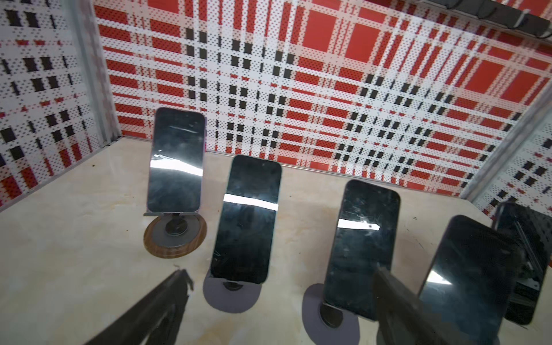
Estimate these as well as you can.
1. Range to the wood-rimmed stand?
~31.4 cm
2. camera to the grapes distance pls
This photo doesn't show any grapes.
